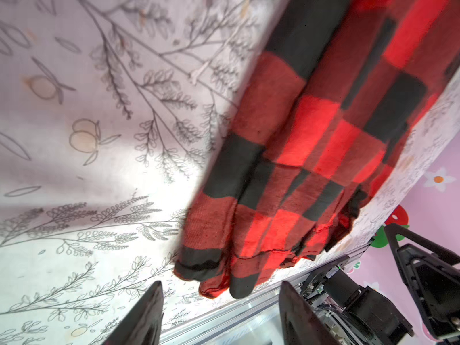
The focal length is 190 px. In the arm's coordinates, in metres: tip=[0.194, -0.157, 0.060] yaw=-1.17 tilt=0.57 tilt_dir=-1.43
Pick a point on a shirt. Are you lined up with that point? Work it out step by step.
Shirt: pixel (298, 149)
Where the gripper would land: (184, 228)
Gap right in the picture: about 0.069 m
Gap up in the picture: about 0.043 m
Picture right, in the arm's axes = (cos(yaw), sin(yaw)) = (cos(-1.17), sin(-1.17)) = (0.390, -0.921)
Picture up, in the arm's axes = (-sin(yaw), cos(yaw)) = (0.921, 0.390)
Move = gap right * picture right + gap up * picture up = 0.069 * (0.390, -0.921) + 0.043 * (0.921, 0.390) = (0.067, -0.047) m
New position = tip + move = (0.194, -0.157) + (0.067, -0.047) = (0.261, -0.204) m
Length of the move = sqrt(0.067^2 + (-0.047)^2) = 0.082 m
Lined up (within 0.02 m)? 0.082 >= 0.02, so no
